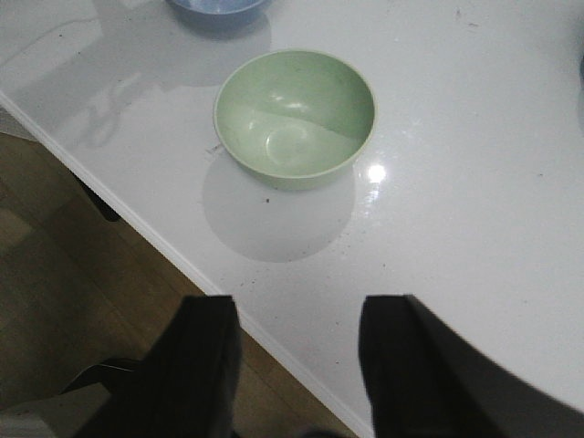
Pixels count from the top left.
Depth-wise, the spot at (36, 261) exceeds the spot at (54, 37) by sixty-five centimetres.
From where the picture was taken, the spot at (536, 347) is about thirty-three centimetres away.
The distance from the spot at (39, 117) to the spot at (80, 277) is seventy-seven centimetres.
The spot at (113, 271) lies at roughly one hundred twelve centimetres from the camera.
